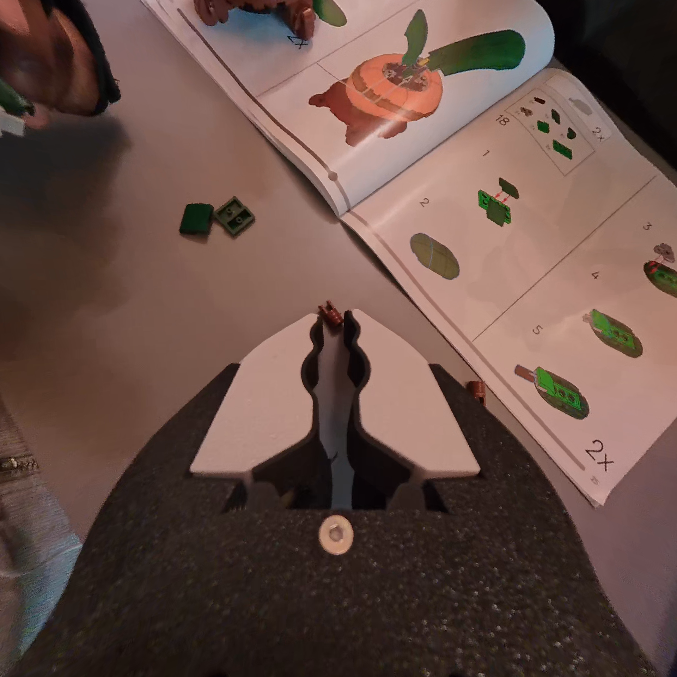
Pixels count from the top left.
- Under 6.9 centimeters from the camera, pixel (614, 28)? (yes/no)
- No
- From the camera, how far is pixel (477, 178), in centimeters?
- 16.6 centimeters
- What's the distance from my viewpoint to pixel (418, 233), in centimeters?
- 15.8 centimeters
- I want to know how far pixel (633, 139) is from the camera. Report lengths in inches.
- 7.1 inches
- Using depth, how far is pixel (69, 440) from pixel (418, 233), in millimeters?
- 202 millimeters
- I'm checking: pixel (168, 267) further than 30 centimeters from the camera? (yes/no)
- No
